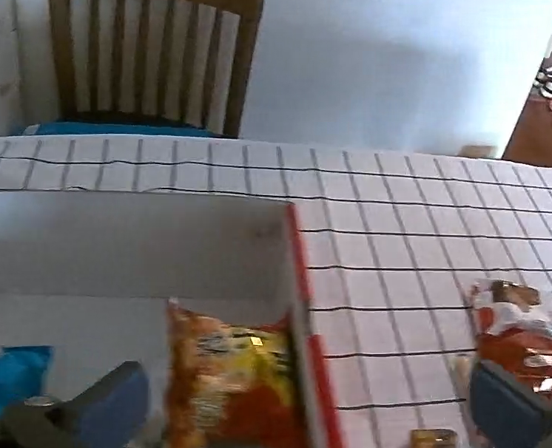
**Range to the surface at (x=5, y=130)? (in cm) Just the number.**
102.1

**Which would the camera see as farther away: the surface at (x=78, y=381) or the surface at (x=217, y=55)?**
surface at (x=217, y=55)

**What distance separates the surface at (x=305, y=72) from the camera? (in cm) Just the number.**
123.7

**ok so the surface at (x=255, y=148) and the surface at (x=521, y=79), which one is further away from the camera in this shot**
surface at (x=521, y=79)

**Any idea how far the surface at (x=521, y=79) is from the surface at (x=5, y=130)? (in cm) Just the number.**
123.4

